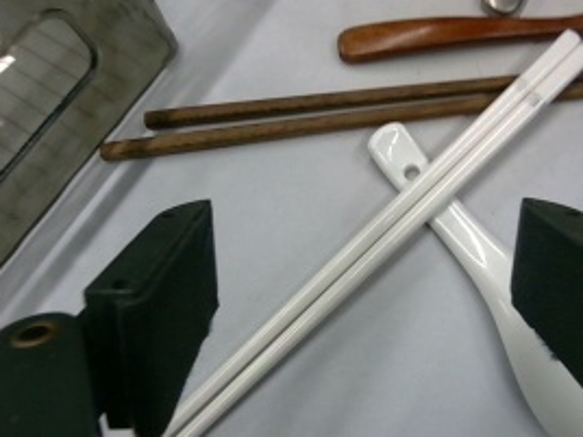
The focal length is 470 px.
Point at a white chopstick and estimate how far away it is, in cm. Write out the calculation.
Location: (564, 59)
Opposite edges: (358, 236), (382, 261)
Span in pixels = sqrt((382 - 358)^2 + (261 - 236)^2) = 35 px
Physical span ≈ 1.3 cm
Depth = focal length * physical span / span in pixels = 470 * 1.3 / 35 = 17.5 cm
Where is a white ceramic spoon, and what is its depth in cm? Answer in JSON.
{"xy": [577, 425], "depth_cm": 15.0}
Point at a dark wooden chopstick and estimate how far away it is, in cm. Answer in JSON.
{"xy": [218, 114], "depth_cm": 19.4}
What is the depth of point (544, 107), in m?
0.19
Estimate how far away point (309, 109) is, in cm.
19.4
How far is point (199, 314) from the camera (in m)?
0.09
